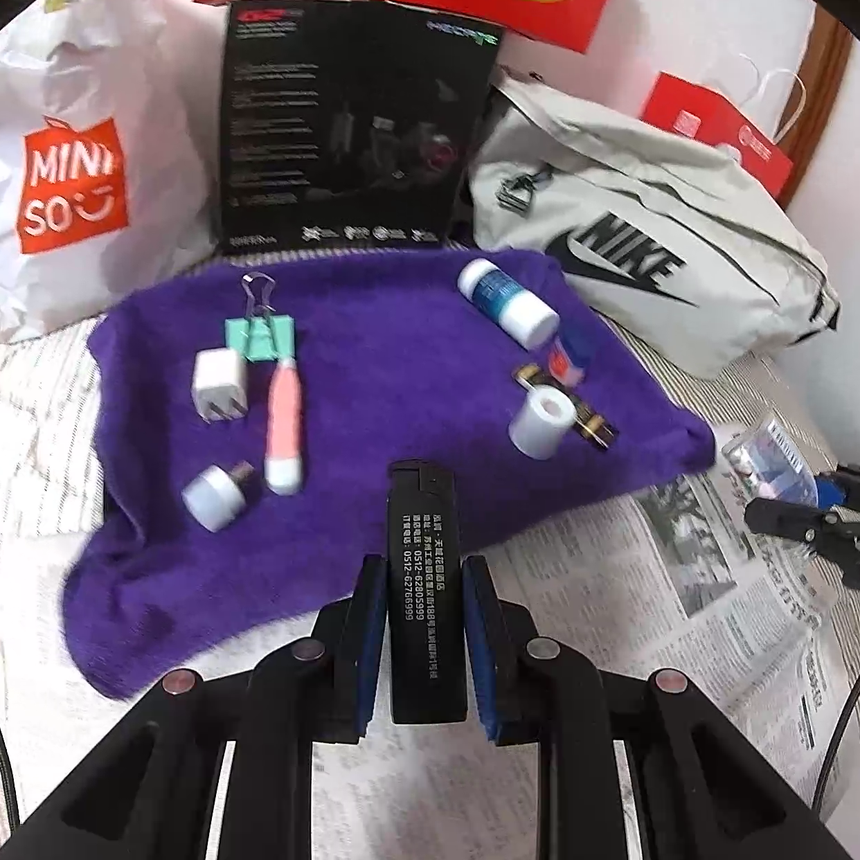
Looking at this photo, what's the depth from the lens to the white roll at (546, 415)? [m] Approximately 0.221 m.
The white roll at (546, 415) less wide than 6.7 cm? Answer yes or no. yes
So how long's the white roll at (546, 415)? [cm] I make the white roll at (546, 415) about 4.2 cm.
